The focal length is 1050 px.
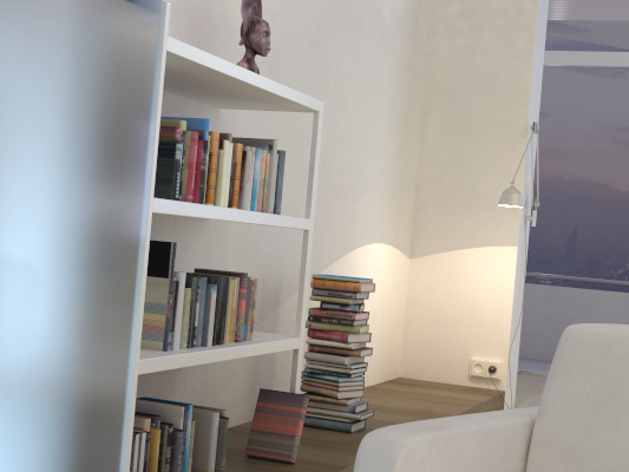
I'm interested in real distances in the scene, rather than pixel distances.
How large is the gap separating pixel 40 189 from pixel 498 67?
16.3ft

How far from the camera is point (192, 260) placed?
4.19 m

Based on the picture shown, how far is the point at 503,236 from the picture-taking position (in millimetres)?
6664

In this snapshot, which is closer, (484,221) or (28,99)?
(28,99)

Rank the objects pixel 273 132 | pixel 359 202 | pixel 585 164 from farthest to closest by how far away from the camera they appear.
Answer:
pixel 585 164
pixel 359 202
pixel 273 132

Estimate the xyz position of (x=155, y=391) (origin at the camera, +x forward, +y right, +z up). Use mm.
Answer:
(3998, -603, -589)

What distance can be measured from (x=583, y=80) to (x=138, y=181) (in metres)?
12.3

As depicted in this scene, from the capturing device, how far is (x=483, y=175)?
673 cm

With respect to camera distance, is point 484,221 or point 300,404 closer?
point 300,404

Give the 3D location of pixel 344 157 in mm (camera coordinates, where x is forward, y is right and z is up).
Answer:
(5638, 160, 423)

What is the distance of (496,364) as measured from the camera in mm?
6620

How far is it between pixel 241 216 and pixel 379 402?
2.44 metres

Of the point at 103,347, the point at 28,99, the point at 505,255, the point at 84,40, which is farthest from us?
the point at 505,255

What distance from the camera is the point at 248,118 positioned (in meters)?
4.54

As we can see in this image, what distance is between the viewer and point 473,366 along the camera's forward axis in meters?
6.68

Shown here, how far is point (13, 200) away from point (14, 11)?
0.37 m

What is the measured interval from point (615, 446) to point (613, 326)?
0.35 metres

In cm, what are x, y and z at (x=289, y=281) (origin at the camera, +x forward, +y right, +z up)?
(509, -12, -22)

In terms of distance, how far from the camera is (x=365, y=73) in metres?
5.84

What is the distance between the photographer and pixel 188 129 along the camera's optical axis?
3.41 metres

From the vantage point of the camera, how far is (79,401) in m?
2.36

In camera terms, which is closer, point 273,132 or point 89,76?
point 89,76

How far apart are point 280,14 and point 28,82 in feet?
9.09
